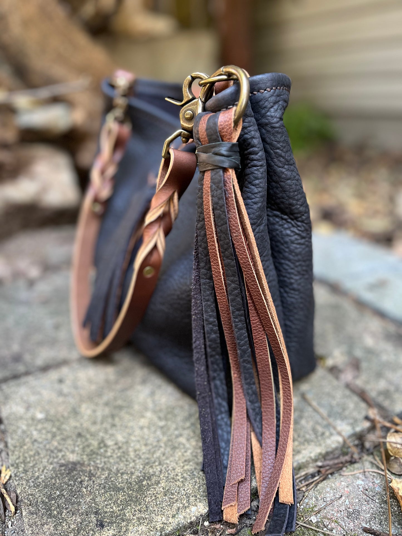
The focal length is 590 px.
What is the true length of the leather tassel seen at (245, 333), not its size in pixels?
252 mm
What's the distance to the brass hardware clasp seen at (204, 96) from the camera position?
354 mm
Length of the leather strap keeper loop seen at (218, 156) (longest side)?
25 mm
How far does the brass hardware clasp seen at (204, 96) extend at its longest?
69 mm
